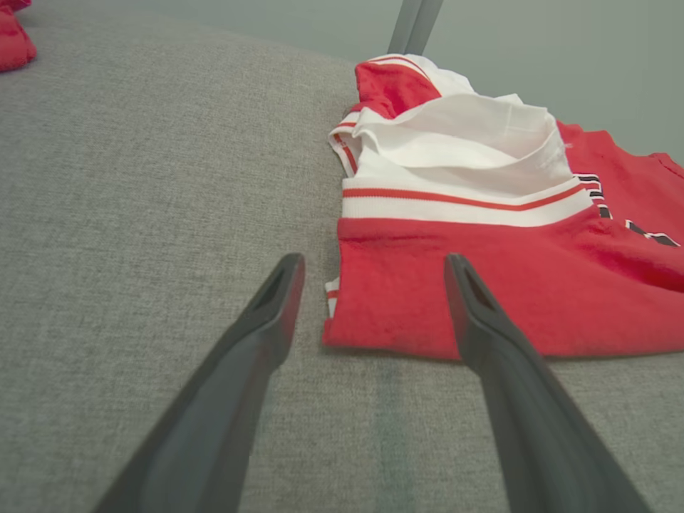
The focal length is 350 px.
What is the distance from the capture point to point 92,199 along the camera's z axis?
153mm

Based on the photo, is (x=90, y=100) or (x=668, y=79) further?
(x=668, y=79)

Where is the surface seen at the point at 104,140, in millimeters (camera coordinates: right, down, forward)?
(-119, -59, 176)

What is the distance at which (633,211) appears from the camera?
25.7cm

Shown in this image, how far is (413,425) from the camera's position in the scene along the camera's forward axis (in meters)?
0.129

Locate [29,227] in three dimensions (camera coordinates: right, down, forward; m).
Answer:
(-0.124, -0.011, 0.140)

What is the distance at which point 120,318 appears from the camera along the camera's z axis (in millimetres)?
127

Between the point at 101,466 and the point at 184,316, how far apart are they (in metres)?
0.050

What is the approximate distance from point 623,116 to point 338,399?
3.194ft

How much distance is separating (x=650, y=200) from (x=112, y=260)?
38.1cm

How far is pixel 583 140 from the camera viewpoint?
28.5 cm

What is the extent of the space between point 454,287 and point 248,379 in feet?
0.180

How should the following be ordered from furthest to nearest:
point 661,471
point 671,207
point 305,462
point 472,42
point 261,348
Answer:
point 472,42
point 671,207
point 661,471
point 305,462
point 261,348

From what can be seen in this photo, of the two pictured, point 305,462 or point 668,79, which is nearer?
point 305,462

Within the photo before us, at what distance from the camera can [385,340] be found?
0.131 m

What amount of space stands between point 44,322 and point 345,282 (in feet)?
0.343

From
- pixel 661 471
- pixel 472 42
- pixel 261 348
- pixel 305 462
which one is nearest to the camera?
pixel 261 348

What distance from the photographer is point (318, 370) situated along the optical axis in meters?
0.133

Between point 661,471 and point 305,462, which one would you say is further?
point 661,471

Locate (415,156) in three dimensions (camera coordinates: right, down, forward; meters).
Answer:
(0.036, -0.049, 0.165)

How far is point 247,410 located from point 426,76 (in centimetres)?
22.8

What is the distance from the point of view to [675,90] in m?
0.694

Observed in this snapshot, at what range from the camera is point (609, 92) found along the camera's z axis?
69.9 centimetres
